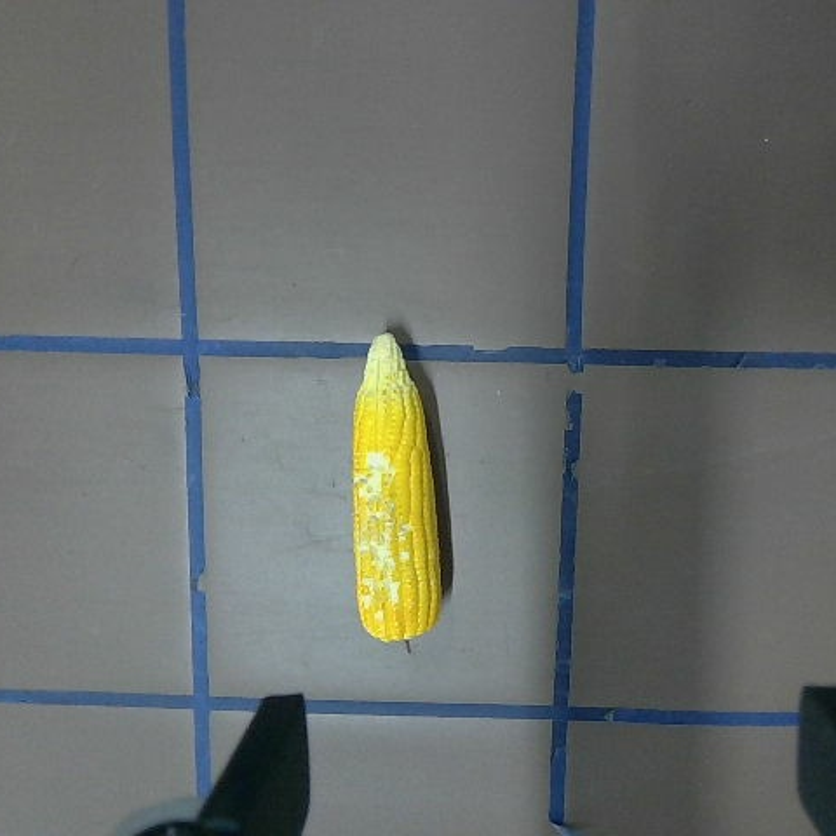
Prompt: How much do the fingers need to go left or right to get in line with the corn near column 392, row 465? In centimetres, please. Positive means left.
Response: 6.8

